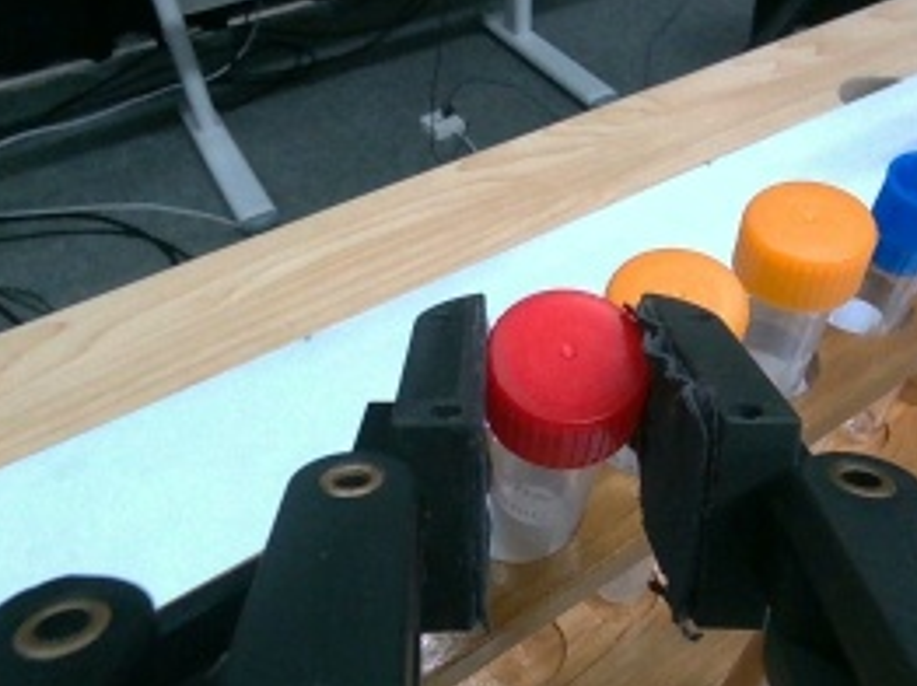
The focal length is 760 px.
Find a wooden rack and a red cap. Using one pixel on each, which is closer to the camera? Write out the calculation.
Wooden rack: pixel (537, 684), depth: about 17.8 cm
Red cap: pixel (565, 355), depth: about 8.3 cm
Depths: 8.3 < 17.8
Answer: red cap
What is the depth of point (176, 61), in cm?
143.1
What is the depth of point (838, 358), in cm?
15.4
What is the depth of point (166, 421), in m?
0.259
